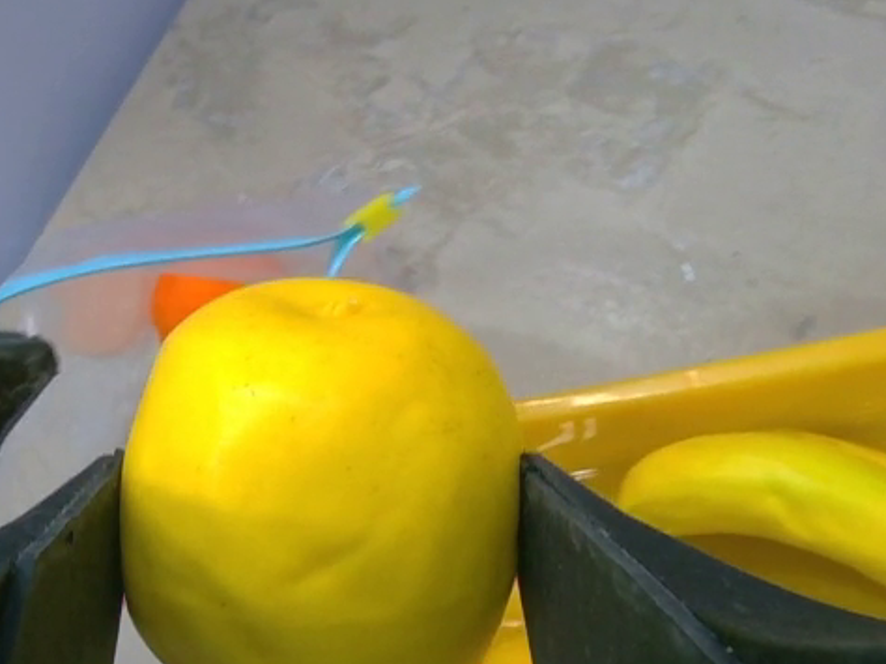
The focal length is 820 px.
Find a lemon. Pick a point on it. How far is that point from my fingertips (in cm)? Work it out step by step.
Where the fingertips would meet: pixel (324, 480), depth ≈ 14.8 cm
Lemon: pixel (322, 457), depth ≈ 11.1 cm
Forward = object depth − fingertip depth = 11.1 − 14.8 = -3.7 cm
Right of the fingertips ≈ 0.0 cm
Down from the fingertips ≈ -1.0 cm
Total distance = √(forward² + right² + down²) = √((-3.7)² + 0.0² + (-1.0)²) = 3.8 cm
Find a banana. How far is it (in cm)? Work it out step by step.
Location: (812, 492)
Opposite edges: (846, 564), (881, 454)
Apparent span = √((881 − 846)² + (564 − 454)²) = 115 px
Physical span ≈ 3.6 cm
Depth = focal length × physical span / apparent span = 820 × 3.6 / 115 = 25.7 cm
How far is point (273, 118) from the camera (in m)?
0.523
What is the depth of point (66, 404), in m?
0.518
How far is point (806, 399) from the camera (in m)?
0.285
